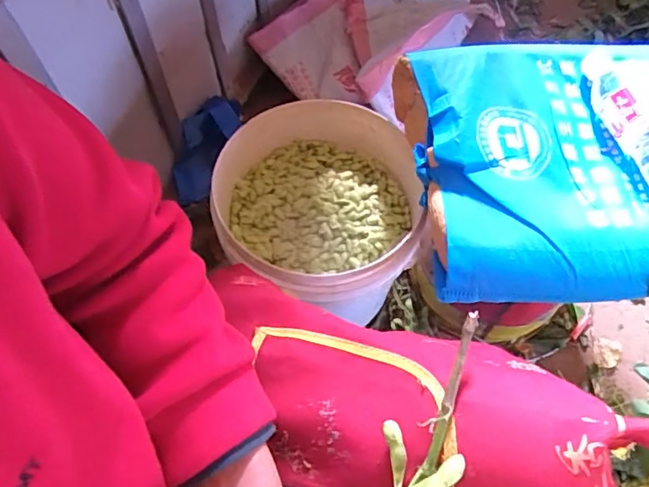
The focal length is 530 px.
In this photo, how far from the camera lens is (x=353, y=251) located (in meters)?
0.681

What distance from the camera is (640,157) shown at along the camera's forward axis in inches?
22.93

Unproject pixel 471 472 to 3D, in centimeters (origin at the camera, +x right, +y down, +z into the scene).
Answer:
(9.9, 15.3, 35.2)

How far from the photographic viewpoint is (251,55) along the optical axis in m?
1.015

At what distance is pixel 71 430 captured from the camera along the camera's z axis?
247 mm

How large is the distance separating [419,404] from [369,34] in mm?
888

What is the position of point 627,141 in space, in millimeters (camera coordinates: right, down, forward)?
(349, -118, 574)

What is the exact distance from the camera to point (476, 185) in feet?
1.824

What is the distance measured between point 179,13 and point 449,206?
1.870 feet

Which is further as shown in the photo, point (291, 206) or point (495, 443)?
point (291, 206)

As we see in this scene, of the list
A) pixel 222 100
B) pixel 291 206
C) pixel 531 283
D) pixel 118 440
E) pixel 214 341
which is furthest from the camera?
pixel 222 100

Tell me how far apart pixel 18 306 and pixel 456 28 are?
1.052 m

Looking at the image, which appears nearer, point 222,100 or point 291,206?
point 291,206

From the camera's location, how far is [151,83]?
78.1cm

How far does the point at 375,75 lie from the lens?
90.2 cm

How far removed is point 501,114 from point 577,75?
125 mm

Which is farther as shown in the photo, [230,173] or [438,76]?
[230,173]

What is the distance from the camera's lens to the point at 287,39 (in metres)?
1.013

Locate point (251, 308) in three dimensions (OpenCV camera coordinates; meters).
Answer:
(-0.060, 0.054, 0.445)

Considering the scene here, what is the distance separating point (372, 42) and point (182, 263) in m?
0.847

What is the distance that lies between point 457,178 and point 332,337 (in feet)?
0.809

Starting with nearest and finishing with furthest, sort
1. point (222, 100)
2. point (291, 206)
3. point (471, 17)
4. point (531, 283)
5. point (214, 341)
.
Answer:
1. point (214, 341)
2. point (531, 283)
3. point (291, 206)
4. point (222, 100)
5. point (471, 17)

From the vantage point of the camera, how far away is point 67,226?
292mm
